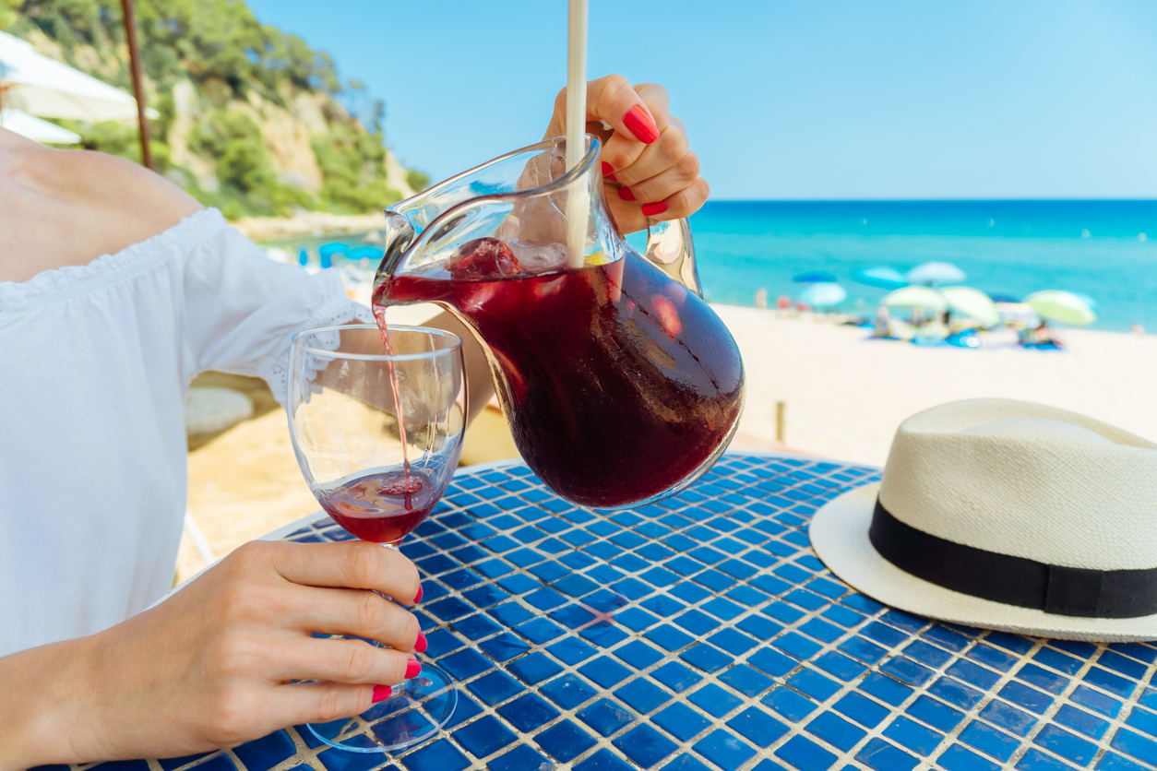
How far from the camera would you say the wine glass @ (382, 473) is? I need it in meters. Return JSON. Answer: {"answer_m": 0.367}
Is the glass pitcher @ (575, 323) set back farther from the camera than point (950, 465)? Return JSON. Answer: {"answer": false}
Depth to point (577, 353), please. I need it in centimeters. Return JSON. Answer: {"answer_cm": 33.9}
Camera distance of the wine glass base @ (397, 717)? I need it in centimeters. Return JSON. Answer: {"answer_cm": 36.9}
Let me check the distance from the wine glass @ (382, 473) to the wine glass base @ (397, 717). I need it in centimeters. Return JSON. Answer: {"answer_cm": 11.3}
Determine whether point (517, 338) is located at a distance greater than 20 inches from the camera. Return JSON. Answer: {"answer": false}
